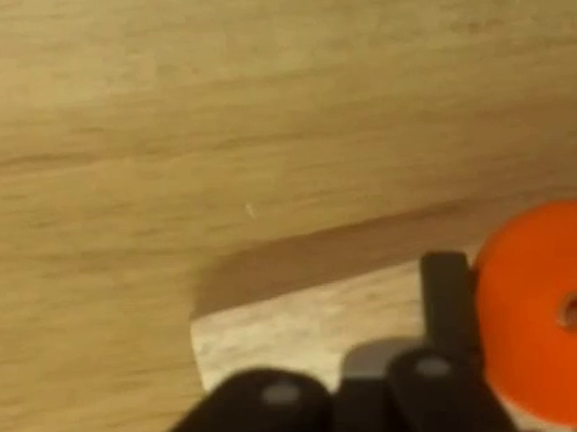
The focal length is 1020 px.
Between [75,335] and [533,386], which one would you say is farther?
[75,335]

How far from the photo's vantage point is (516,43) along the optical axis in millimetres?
194

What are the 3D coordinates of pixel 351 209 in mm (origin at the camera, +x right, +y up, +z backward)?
(12, 1, -197)

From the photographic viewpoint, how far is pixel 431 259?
0.521 ft

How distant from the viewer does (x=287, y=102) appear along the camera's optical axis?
0.643 ft

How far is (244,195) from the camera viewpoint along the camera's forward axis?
19.7cm

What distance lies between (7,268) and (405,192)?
0.252ft

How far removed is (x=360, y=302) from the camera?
7.43 inches

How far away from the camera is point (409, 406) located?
118 millimetres

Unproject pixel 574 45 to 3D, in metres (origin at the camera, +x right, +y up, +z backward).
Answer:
(0.056, 0.033, -0.194)

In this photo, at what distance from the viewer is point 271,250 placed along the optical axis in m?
0.198

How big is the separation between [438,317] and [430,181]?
0.058 meters

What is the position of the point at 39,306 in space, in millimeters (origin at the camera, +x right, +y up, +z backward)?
(-47, -17, -200)

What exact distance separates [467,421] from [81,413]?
0.108 metres

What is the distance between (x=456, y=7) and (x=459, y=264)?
0.199 feet

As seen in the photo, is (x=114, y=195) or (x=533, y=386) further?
(x=114, y=195)

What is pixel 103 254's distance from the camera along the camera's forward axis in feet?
0.653

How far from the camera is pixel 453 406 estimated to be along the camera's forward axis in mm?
117

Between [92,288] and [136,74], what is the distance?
4.2cm

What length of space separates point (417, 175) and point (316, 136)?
0.021 metres
